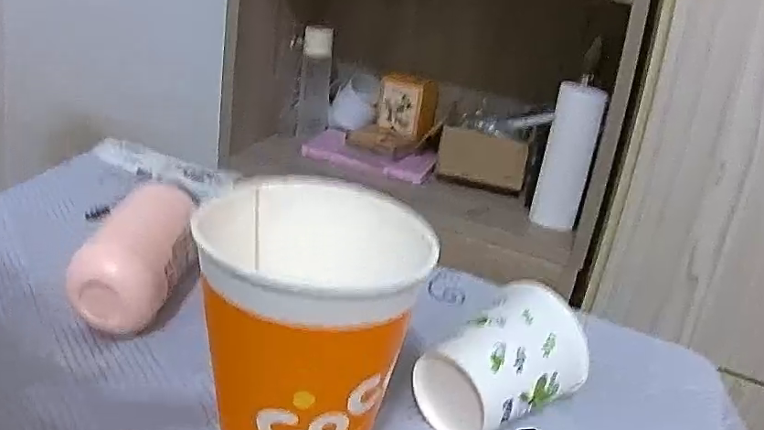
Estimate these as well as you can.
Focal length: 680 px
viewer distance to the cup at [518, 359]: 343 millimetres
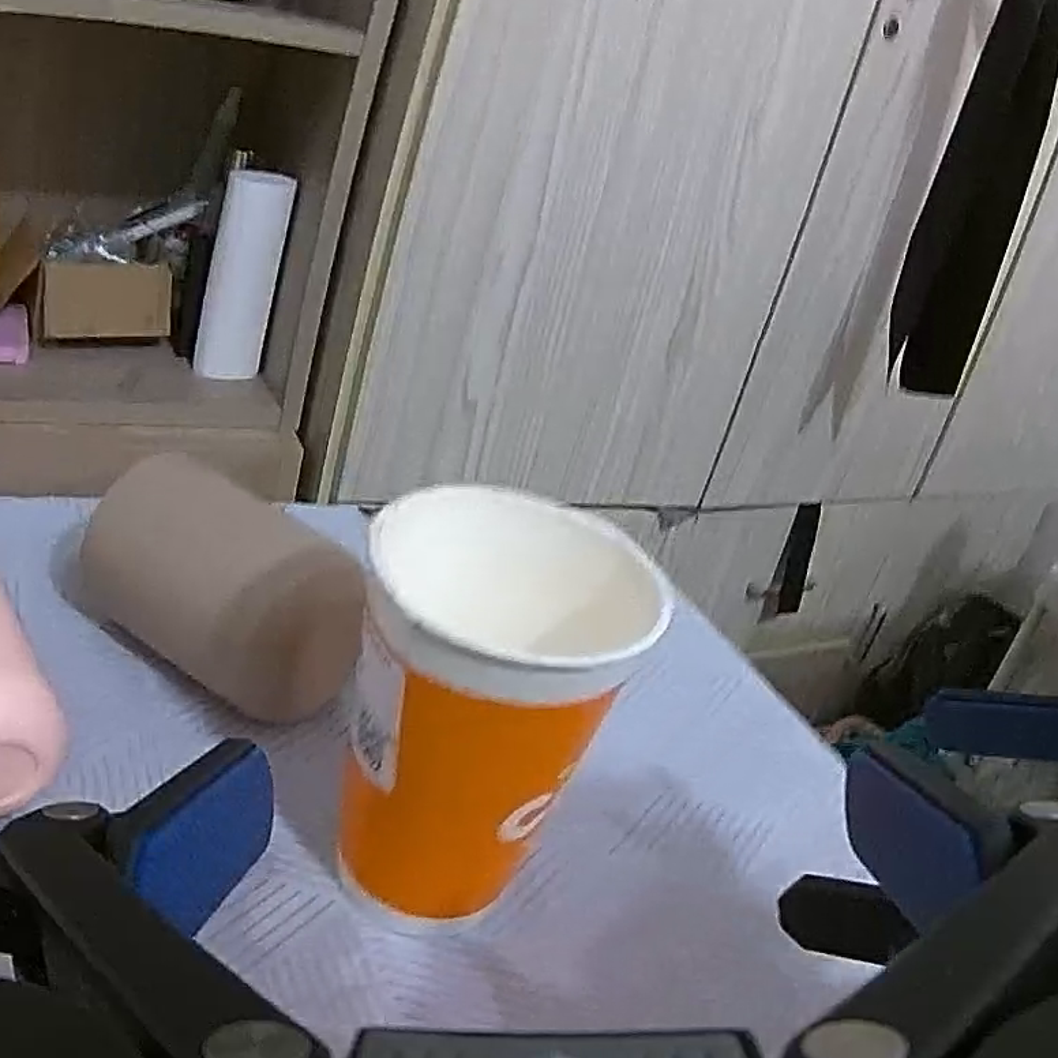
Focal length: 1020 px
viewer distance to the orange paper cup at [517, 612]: 320 millimetres
